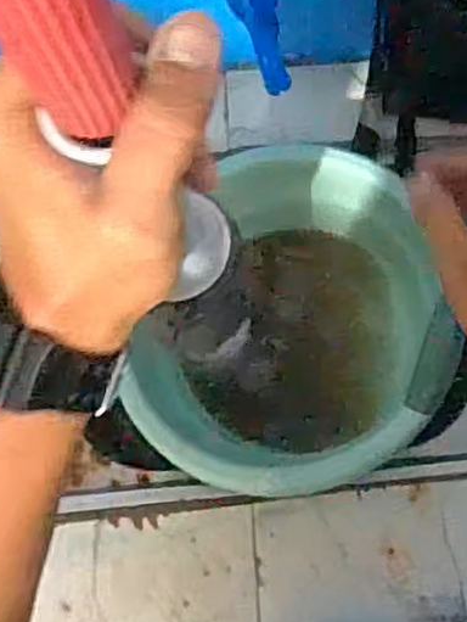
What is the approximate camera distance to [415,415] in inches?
28.76

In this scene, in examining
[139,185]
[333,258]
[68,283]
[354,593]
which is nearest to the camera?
[139,185]

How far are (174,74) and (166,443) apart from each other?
1.911ft

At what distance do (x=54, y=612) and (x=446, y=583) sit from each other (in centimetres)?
35.2

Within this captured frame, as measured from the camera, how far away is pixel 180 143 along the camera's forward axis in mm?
225

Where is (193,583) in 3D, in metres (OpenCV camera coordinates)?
(-0.033, 0.240, 0.728)

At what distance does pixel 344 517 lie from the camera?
737 millimetres

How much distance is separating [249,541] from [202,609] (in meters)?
0.068

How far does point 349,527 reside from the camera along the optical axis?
0.734m

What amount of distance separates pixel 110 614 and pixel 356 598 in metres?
0.219

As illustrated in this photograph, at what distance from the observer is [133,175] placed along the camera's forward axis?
0.749ft

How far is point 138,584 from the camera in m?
0.733

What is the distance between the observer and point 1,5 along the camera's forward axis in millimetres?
173

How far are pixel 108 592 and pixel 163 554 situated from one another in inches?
2.20

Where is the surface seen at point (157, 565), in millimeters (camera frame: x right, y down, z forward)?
(-66, 225, 735)

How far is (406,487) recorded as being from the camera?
737 mm

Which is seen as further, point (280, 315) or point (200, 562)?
point (280, 315)

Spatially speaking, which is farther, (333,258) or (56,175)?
(333,258)

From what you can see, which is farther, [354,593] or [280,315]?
[280,315]

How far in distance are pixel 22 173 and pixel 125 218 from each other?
0.120 feet

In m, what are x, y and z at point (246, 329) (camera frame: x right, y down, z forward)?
(0.014, 0.018, 0.817)

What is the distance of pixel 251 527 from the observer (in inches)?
29.24

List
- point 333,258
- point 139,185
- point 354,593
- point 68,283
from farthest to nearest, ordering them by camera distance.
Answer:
point 333,258, point 354,593, point 68,283, point 139,185
